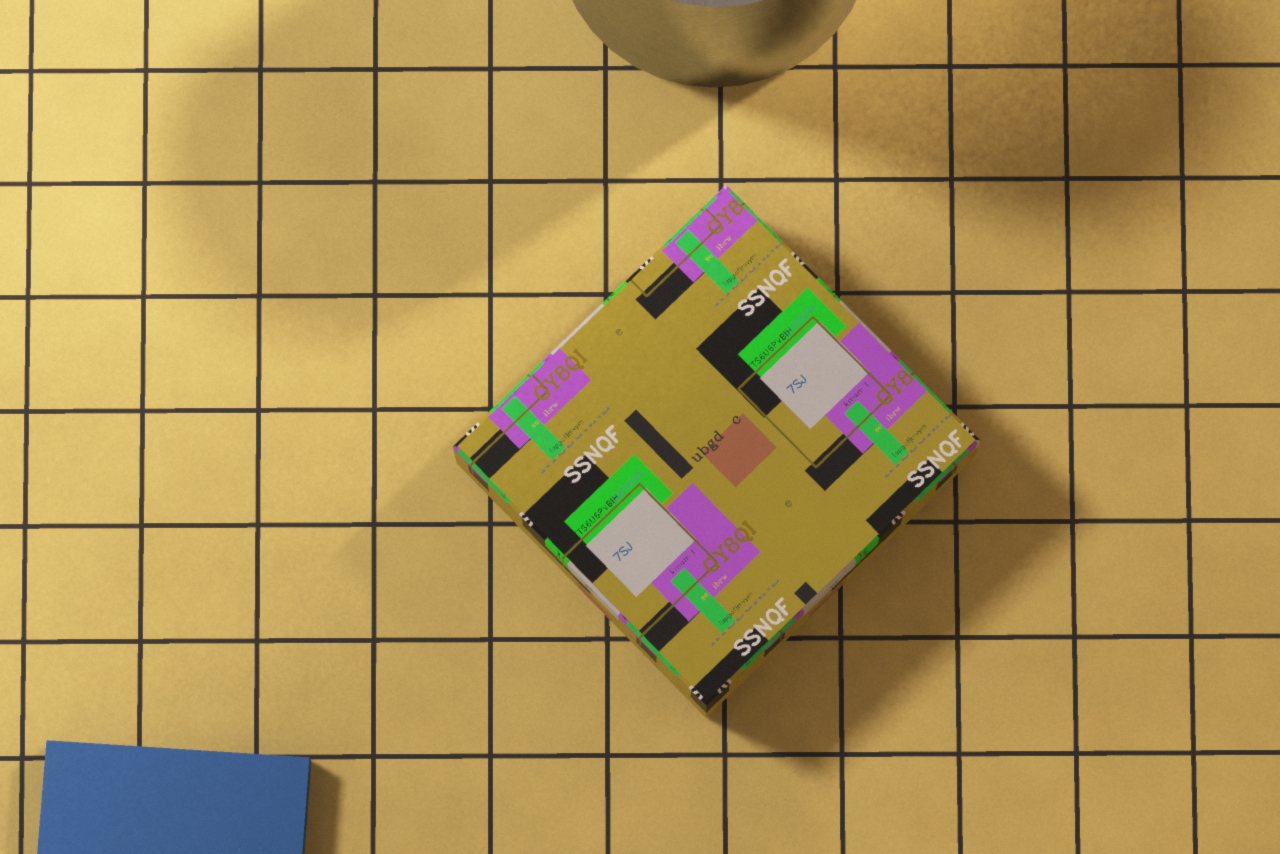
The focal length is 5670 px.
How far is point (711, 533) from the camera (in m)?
1.262
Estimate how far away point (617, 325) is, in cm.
126.9
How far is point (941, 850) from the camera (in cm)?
127.7
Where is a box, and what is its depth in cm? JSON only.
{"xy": [716, 450], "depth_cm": 126.4}
